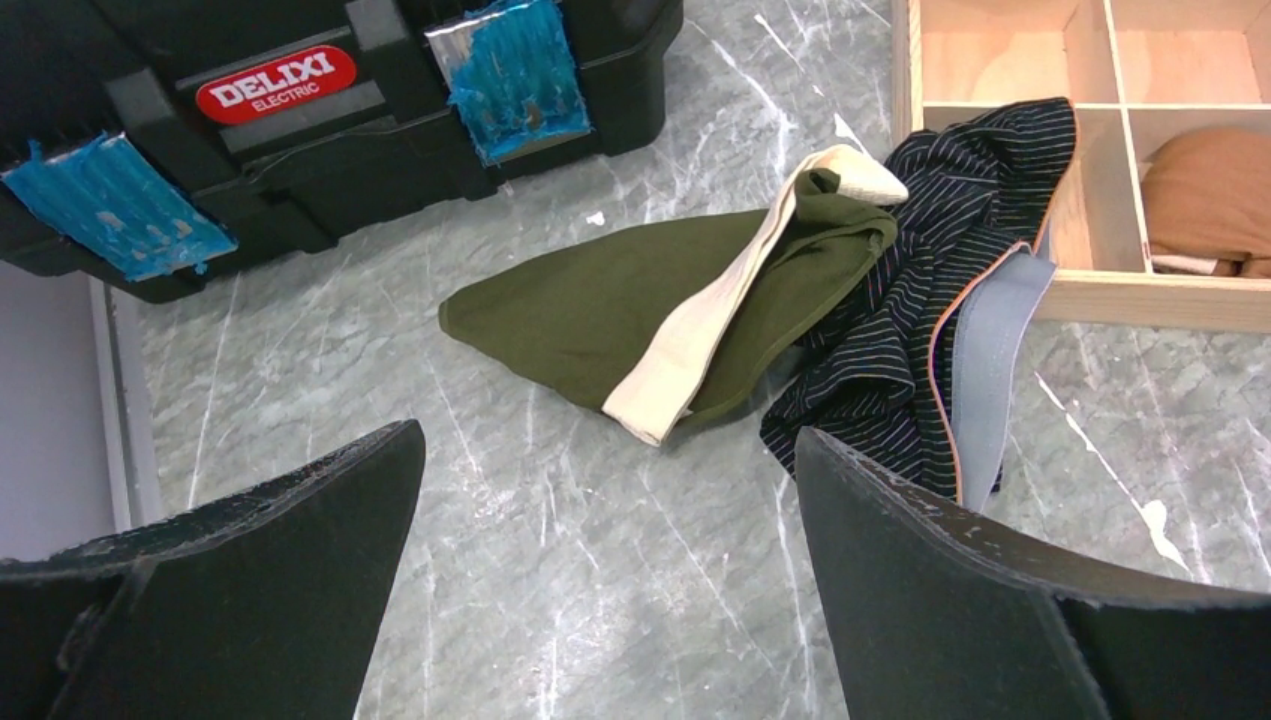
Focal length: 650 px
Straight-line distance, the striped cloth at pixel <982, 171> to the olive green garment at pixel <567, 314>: 9.6 in.
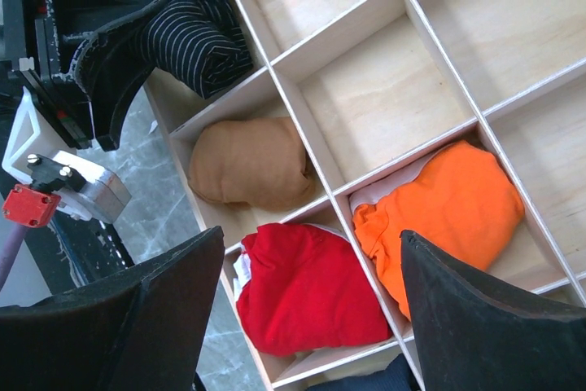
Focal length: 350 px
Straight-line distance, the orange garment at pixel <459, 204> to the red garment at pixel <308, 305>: 4.8 in.
